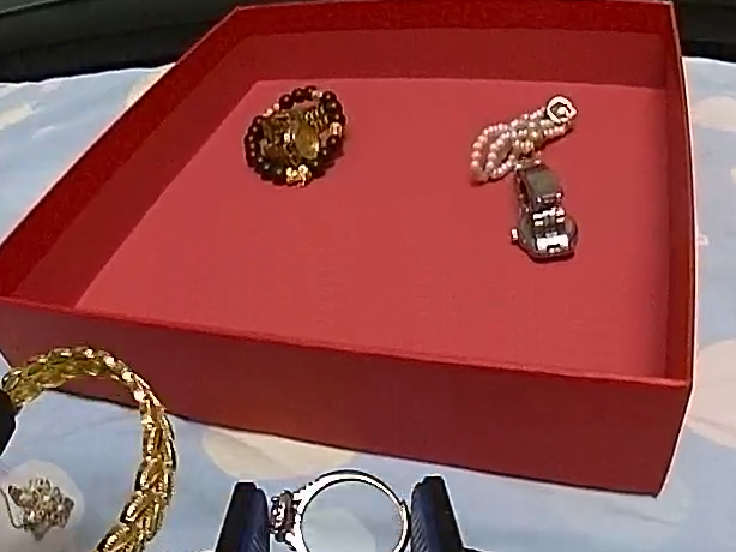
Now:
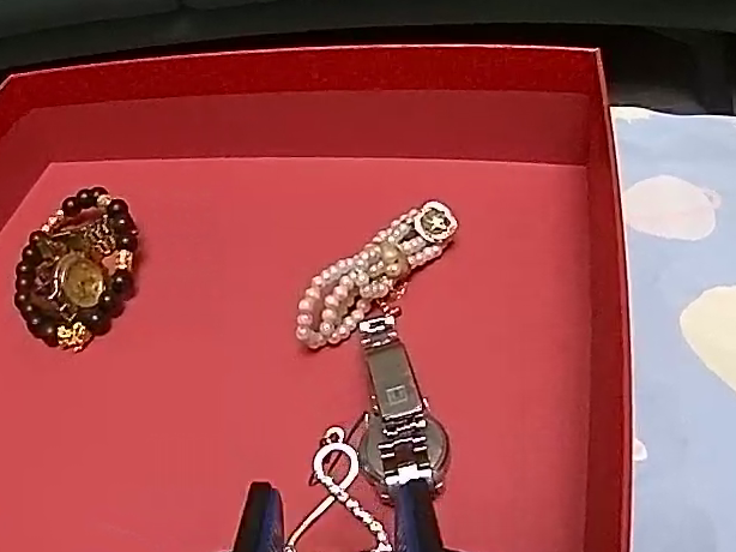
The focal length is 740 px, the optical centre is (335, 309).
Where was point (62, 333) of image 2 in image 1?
[290, 173]
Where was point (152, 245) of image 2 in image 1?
[352, 125]
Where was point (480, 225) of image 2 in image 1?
[590, 117]
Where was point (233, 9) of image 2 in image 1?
hidden
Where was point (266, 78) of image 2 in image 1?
[439, 16]
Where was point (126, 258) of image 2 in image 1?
[337, 128]
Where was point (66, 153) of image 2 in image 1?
[272, 72]
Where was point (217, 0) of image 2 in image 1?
hidden
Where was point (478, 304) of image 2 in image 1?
[591, 160]
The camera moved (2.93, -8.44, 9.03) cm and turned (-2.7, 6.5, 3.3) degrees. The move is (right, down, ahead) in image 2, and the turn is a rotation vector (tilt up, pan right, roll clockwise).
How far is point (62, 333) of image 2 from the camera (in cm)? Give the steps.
Same point in image 1: (290, 173)
Lens distortion: too large to triangulate
Depth ≈ 23.8 cm
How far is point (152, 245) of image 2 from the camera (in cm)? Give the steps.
Same point in image 1: (352, 125)
Lens distortion: small
With the camera's turn undone = (352, 125) rotated by (2.7, -6.5, -3.3) degrees = (256, 88)
Shift in y = 88 - 245 = -157 px
Pixels from centre = 88 - 309 = -221 px
Depth = (focal length · move down - pixels from centre · move ahead) / shift = (740 · (-8.44) - (-221) · 9.03) / (-157) = (-6245.6 - (-1995.63)) / (-157) = -4249.97 / (-157) = 27.1 cm
